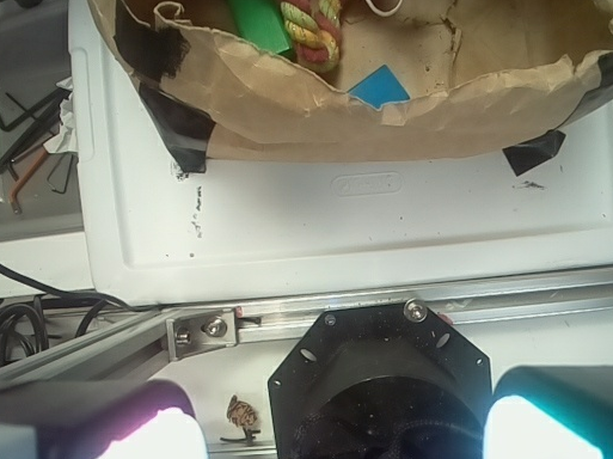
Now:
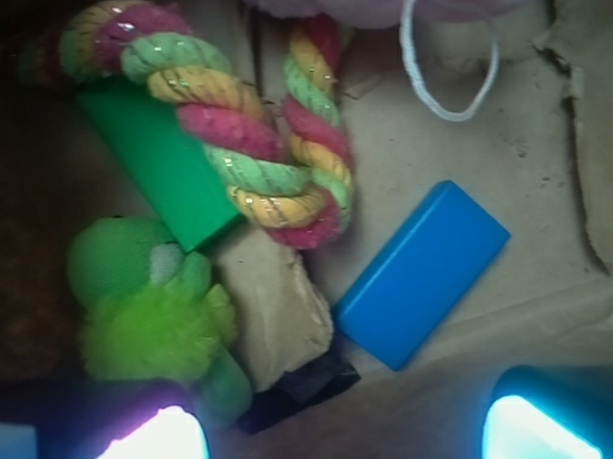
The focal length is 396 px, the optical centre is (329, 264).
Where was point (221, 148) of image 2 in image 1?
[288, 3]
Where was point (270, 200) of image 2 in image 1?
[302, 29]
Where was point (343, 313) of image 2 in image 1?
hidden
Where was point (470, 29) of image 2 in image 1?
[412, 4]
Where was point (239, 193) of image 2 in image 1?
[290, 24]
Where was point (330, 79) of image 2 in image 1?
[339, 7]
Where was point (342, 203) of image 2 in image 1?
[330, 55]
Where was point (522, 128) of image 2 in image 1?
[429, 56]
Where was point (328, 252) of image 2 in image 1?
hidden
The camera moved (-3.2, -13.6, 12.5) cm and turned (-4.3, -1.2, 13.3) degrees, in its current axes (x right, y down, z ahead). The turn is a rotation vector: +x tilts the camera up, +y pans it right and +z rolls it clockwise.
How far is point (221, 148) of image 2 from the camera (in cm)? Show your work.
Same point in image 1: (288, 3)
Lens distortion: too large to triangulate
Depth by eye ≈ 8.9 cm
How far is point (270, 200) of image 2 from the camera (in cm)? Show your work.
Same point in image 1: (302, 29)
Lens distortion: too large to triangulate
Depth by eye ≈ 9.4 cm
